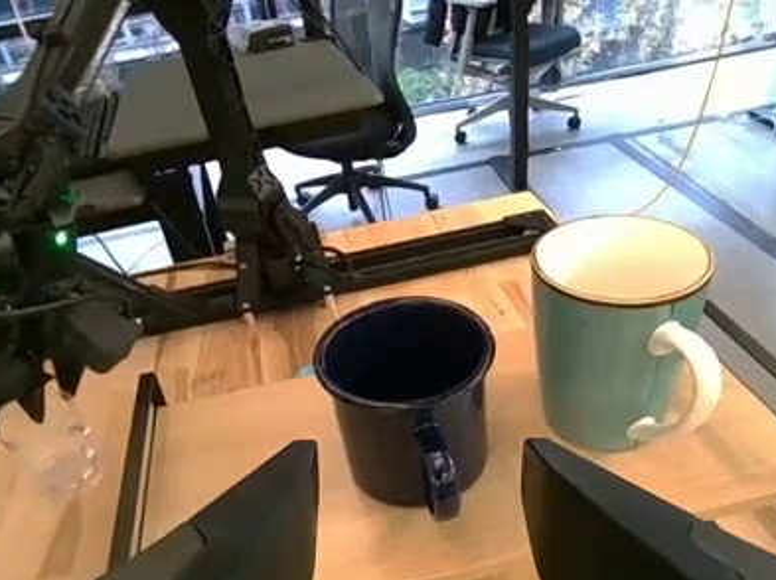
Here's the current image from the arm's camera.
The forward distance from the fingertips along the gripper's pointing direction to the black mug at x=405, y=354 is 290 millimetres.
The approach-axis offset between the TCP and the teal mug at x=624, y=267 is 243 millimetres.
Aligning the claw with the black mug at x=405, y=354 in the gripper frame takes 14 millimetres to the right and 88 millimetres down.
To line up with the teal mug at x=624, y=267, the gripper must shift right.
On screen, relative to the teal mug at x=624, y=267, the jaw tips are lower.
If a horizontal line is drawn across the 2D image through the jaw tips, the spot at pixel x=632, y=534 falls below it.
